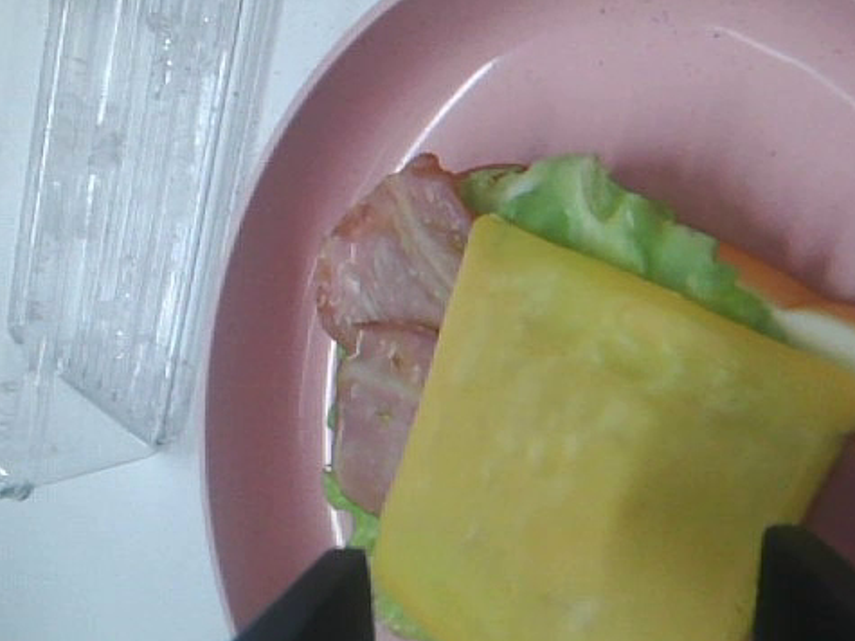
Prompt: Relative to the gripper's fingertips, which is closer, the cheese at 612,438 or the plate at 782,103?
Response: The cheese.

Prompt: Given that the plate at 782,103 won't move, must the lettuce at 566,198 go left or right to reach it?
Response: Right.

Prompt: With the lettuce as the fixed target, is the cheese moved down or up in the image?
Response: Up.

